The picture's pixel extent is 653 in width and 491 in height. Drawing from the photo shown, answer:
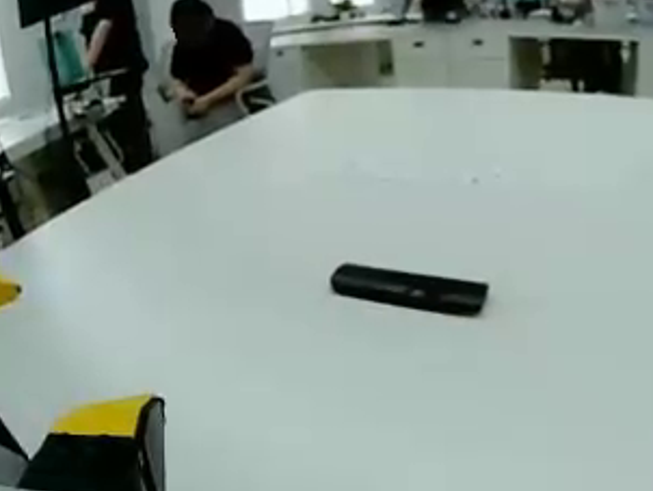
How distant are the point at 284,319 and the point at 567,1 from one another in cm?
326.6

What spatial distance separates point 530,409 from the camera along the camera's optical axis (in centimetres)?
27.9

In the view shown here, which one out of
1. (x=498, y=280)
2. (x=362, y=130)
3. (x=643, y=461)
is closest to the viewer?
(x=643, y=461)

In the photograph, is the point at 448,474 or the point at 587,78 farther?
the point at 587,78

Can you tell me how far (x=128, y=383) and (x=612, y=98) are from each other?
1.089m

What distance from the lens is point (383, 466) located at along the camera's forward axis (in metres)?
0.271

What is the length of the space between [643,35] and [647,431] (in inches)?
99.52

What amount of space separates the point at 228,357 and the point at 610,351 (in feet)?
1.038

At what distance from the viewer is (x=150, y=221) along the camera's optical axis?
0.674m

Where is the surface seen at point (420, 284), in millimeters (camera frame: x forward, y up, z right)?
(414, -37, 86)

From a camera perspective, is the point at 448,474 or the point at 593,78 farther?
the point at 593,78

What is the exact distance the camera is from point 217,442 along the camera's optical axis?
0.309 meters

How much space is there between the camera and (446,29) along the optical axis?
96.49 inches

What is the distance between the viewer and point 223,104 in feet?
6.827

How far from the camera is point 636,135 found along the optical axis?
663mm

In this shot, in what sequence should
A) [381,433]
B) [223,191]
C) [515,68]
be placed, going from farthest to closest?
1. [515,68]
2. [223,191]
3. [381,433]

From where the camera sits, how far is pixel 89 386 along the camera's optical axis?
0.375 metres

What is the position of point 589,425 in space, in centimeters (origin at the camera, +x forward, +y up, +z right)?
(25.3, -12.7, 16.8)

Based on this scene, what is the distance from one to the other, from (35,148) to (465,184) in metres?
1.958

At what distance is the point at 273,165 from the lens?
0.802m

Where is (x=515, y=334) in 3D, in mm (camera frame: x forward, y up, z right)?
(347, -76, 152)

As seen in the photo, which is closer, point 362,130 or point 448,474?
point 448,474

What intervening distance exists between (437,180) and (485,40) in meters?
2.105
